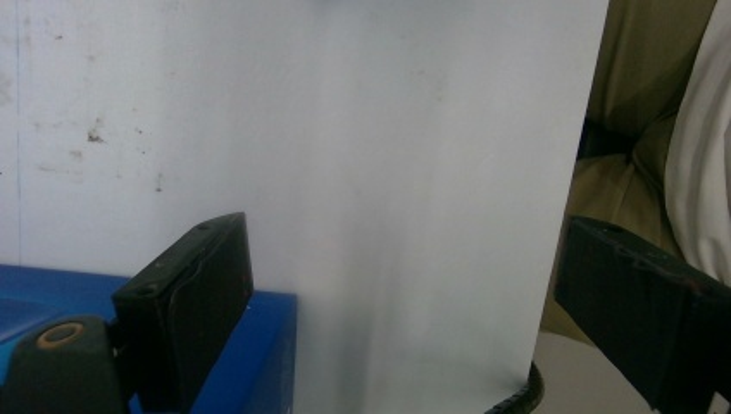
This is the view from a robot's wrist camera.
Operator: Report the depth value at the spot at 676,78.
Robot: 29.7 cm
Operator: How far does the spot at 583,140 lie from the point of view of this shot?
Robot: 38.8 cm
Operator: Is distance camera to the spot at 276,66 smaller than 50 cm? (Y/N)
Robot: Y
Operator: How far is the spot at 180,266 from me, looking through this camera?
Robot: 7.0 cm
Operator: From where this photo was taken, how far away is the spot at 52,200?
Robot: 20.4 cm
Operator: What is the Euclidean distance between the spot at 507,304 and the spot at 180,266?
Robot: 18.9 cm
